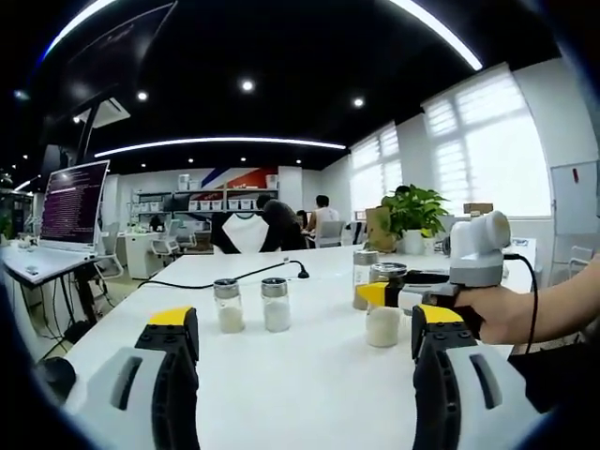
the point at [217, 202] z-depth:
15.5 feet.
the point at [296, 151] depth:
16.5 feet.
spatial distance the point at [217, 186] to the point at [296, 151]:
7.8 feet.
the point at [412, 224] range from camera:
2.9 feet.
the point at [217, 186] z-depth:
16.5 feet.
